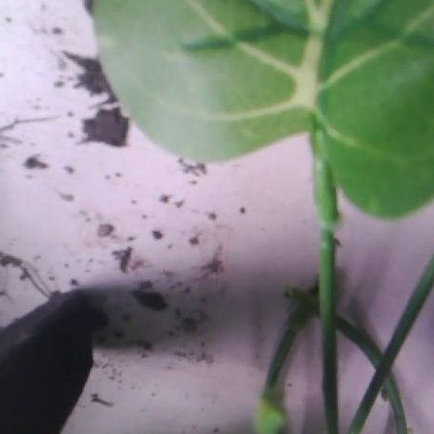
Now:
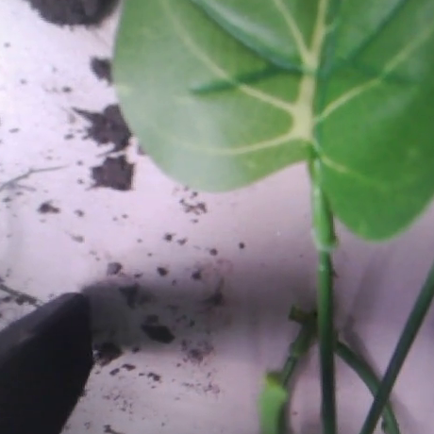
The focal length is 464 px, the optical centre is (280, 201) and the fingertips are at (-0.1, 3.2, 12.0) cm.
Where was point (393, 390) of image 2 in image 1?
[395, 363]
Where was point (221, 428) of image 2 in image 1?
[213, 399]
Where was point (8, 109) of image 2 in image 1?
out of view
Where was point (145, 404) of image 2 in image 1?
[135, 373]
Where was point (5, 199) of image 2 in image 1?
out of view
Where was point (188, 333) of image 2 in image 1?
[182, 301]
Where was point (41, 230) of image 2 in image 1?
[27, 187]
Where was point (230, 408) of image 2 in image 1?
[224, 378]
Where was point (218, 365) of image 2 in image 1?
[213, 335]
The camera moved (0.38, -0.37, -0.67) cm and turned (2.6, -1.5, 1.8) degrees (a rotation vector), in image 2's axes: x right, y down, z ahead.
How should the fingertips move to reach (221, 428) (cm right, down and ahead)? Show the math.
Same point in image 1: (213, 399)
Lens distortion: small
Without the rotation = (213, 399) rotated by (-2.6, 1.5, -1.8) degrees = (231, 426)
Disparity in x = 231 − 221 = 10 px
Pixels from centre = 231 − 280 = -49 px
Depth = (focal length × move right − pixels from centre × move ahead) ÷ disparity = (464 × 0.38 − (-49) × (-0.67)) ÷ 10 = (176.32 − 32.83) ÷ 10 = 143.49 ÷ 10 = 14.3 cm
Right of the camera = (x − centre x) × depth ÷ focal length = (221 − 280) × 14.3 ÷ 464 = -1.8 cm
Down from the camera = (y − centre y) × depth ÷ focal length = (428 − 201) × 14.3 ÷ 464 = 7.0 cm
From the fingertips = (right, down, depth) − fingertips = (-1.8, 7.0, 14.3) − (-0.1, 3.2, 12.0) = (-1.7, 3.8, 2.3) cm
Between the fingers? no
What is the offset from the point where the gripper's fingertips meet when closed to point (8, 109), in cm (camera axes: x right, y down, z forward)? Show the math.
Same point in image 1: out of view, so can't triangulate
Depth ≈ 10.5 cm
Right of the camera = (x − centre x) × depth ÷ focal length = (8 − 280) × 10.5 ÷ 464 = -6.2 cm
Down from the camera = (y − centre y) × depth ÷ focal length = (109 − 201) × 10.5 ÷ 464 = -2.1 cm
From the fingertips = (right, down, depth) − fingertips = (-6.2, -2.1, 10.5) − (-0.1, 3.2, 12.0) = (-6.1, -5.3, -1.5) cm
Between the fingers? no
